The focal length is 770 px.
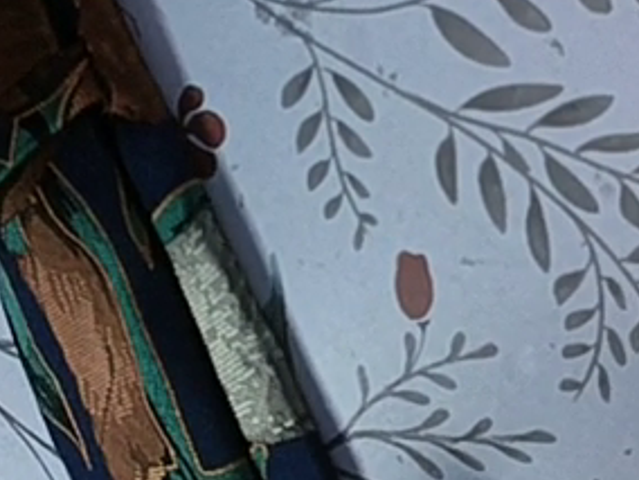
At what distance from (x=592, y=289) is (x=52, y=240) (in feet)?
0.304

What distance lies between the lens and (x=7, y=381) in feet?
0.571

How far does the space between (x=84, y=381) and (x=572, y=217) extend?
92 millimetres

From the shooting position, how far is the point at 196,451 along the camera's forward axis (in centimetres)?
12.5

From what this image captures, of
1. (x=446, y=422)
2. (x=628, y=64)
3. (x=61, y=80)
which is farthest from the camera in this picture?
(x=61, y=80)

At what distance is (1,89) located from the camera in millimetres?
135

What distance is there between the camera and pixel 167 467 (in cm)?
12.9

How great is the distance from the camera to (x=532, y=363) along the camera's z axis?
0.098m

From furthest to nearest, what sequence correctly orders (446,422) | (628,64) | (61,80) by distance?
(61,80), (446,422), (628,64)

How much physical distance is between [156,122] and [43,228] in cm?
3.0

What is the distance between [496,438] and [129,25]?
0.308 feet

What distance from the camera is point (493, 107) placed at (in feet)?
0.318

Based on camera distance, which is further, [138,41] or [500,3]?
[138,41]

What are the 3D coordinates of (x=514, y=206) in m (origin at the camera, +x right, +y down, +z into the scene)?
(0.025, -0.004, 0.097)

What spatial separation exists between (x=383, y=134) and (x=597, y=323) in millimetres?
39

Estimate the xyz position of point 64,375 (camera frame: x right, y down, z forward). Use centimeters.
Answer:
(-4.9, 2.6, 14.0)

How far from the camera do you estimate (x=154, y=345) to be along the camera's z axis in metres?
0.126

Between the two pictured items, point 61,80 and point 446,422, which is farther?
point 61,80

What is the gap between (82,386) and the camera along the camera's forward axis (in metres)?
0.137

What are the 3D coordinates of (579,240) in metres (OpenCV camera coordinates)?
(0.032, 0.000, 0.092)

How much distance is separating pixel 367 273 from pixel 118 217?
0.046 m

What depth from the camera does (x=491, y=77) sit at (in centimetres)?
9.7
